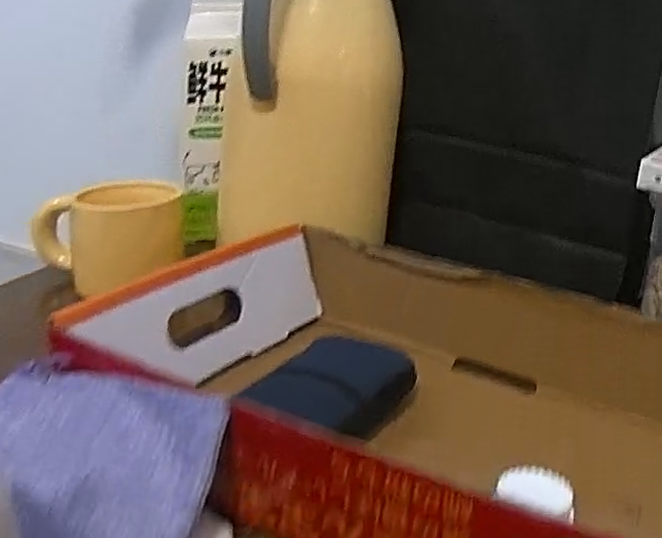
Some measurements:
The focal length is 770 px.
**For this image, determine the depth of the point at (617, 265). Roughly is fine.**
The point at (617, 265) sits about 57 centimeters away.

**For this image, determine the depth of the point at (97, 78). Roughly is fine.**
The point at (97, 78) sits about 104 centimeters away.

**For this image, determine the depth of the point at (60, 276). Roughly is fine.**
The point at (60, 276) sits about 65 centimeters away.

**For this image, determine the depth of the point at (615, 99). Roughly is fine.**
The point at (615, 99) sits about 55 centimeters away.

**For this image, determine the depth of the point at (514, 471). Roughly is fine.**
The point at (514, 471) sits about 39 centimeters away.

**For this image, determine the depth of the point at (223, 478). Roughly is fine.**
The point at (223, 478) sits about 32 centimeters away.

